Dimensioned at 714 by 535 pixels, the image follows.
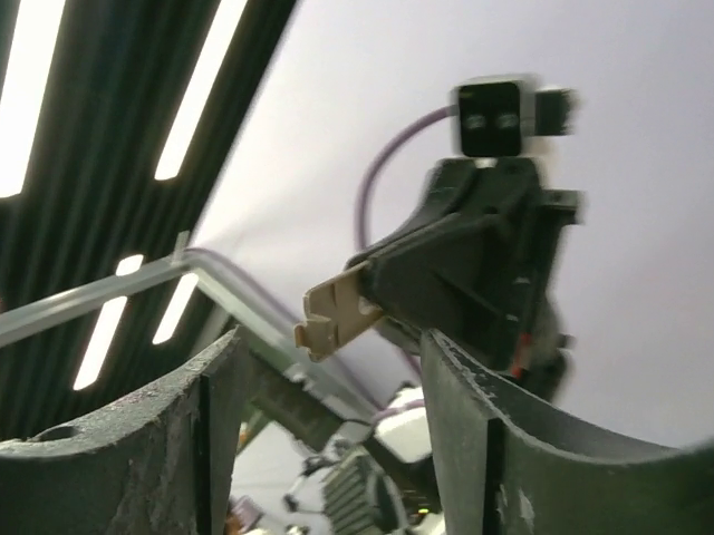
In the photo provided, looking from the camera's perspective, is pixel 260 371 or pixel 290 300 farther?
pixel 290 300

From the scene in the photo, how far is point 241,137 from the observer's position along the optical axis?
0.863 metres

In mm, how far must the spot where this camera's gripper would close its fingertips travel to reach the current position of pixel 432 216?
92

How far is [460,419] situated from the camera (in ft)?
0.323

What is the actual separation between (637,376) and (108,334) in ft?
10.630

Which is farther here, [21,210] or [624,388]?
[21,210]

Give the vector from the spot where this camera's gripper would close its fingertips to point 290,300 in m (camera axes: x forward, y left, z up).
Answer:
(0.771, 0.120, -0.041)

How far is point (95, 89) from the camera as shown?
1878 millimetres

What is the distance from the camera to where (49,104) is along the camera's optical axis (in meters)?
1.744

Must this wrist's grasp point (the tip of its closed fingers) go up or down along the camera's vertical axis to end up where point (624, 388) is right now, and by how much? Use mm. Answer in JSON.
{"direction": "down", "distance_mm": 160}

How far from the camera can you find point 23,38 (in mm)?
1515

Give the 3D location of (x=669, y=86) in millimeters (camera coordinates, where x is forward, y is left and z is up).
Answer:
(604, -390, 226)

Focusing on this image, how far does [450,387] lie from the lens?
0.107m

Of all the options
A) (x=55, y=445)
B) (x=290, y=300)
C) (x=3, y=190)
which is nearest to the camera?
(x=55, y=445)

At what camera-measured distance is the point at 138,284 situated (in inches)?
32.71

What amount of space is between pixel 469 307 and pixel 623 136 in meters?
0.557

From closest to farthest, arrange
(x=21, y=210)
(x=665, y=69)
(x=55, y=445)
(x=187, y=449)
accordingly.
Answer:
(x=55, y=445), (x=187, y=449), (x=665, y=69), (x=21, y=210)

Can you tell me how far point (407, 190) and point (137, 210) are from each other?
2216 mm

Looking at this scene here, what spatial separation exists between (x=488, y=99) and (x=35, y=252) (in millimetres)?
2405

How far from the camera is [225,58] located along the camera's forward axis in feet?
8.216

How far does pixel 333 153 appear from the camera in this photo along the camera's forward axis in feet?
2.638

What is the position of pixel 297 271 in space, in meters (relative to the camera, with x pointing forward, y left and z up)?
(0.896, 0.111, -0.007)

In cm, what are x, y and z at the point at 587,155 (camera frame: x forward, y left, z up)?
(66.1, -31.4, 15.3)

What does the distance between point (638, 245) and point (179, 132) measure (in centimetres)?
232.0

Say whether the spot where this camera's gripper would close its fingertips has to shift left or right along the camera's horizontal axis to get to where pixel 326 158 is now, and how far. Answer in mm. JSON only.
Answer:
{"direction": "left", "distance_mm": 45}

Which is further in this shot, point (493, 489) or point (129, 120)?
point (129, 120)

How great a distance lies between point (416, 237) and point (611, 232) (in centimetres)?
59.2
